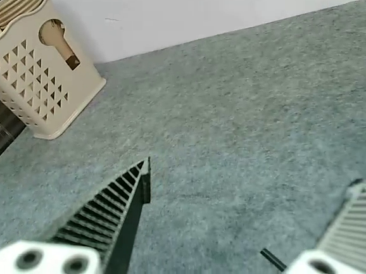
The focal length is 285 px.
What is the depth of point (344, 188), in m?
0.191
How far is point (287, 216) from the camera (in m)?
0.193
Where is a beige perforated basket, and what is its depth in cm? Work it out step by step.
Pixel: (31, 65)
Edge pixels: (5, 30), (68, 124)
Size in the image = √((68 − 5)² + (124 − 30)²) = 113 px
True size ≈ 14.7 cm
Distance = focal length × true size / size in the image = 285 × 14.7 / 113 = 37.1 cm
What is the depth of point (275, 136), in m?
0.248
